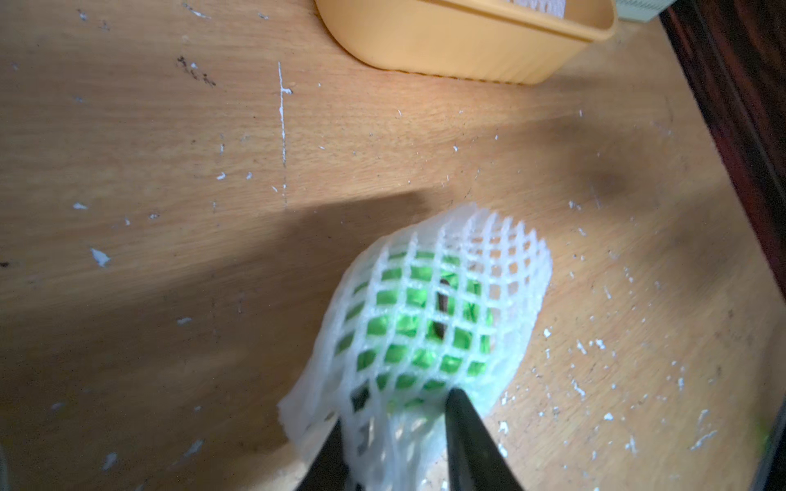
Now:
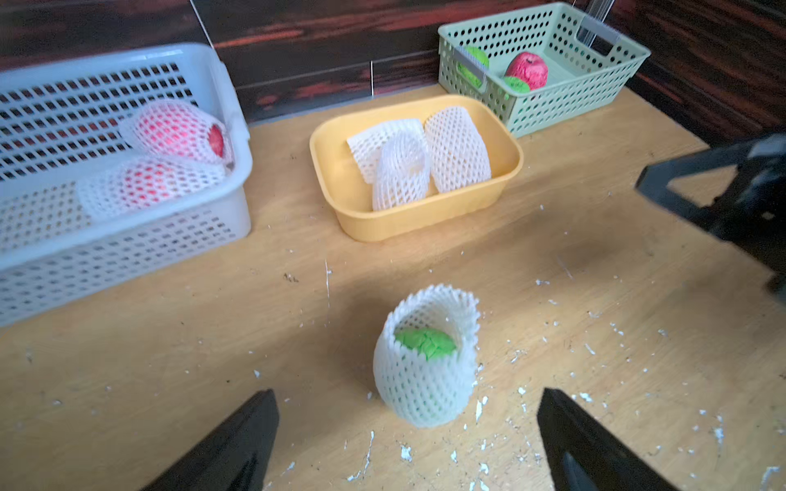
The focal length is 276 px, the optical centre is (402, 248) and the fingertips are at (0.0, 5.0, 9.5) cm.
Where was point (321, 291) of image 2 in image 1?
[268, 123]
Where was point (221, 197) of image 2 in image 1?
out of view
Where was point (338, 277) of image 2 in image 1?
[303, 106]
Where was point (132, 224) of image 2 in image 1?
out of view
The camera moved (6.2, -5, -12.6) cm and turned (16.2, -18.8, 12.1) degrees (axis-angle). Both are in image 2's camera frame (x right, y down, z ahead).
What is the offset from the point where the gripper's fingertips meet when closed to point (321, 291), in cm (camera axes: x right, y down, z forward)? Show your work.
Same point in image 1: (268, 123)
Lens distortion: small, but non-square pixels can throw off triangulation
Depth by eye ≈ 30.0 cm
Right of the camera ≈ -8.8 cm
Down from the camera ≈ 4.4 cm
From the fingertips = (right, down, depth) − fingertips = (-8.8, 4.4, 30.0) − (0.0, 5.0, 9.5) = (-8.8, -0.6, 20.5) cm
Is that point where the fingertips would close? no
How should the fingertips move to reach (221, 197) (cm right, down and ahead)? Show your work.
Same point in image 1: out of view, so can't triangulate
Depth by eye ≈ 23.4 cm
Right of the camera ≈ -15.4 cm
Down from the camera ≈ -4.0 cm
From the fingertips = (right, down, depth) − fingertips = (-15.4, -4.0, 23.4) − (0.0, 5.0, 9.5) = (-15.4, -9.0, 13.9) cm
Is that point where the fingertips would close? no
